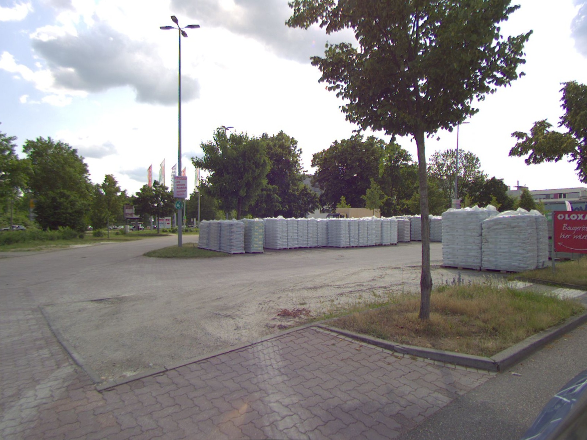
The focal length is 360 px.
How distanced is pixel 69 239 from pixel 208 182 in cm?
1668

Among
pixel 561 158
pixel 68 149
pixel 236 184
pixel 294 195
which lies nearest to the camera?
pixel 561 158

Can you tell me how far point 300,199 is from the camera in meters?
73.3

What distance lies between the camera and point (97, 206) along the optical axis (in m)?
34.6

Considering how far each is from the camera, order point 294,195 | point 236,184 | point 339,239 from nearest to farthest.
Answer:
point 236,184
point 339,239
point 294,195

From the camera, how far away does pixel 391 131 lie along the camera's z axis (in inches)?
201

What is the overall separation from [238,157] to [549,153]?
14880mm

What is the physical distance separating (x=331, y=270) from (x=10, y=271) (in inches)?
425

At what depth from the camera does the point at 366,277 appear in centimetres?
1000

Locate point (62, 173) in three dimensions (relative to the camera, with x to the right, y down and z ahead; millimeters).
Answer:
(-31964, -6200, 48613)

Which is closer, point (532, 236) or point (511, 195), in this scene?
point (532, 236)

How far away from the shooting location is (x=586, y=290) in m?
8.17

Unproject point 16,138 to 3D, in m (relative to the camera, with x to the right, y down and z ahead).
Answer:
(-30.90, -8.72, 38.90)

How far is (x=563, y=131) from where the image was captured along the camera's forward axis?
9.95 meters

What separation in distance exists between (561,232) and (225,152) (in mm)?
15985

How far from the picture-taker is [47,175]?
48.1 metres

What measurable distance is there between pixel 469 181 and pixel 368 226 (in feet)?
217

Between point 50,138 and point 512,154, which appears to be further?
point 50,138

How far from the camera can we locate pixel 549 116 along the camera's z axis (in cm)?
1117

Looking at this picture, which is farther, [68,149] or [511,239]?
[68,149]

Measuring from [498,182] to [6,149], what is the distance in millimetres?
83549

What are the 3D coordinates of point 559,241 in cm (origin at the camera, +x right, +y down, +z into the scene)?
(668, 51, 956)

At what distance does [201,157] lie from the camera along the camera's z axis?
73.9 feet
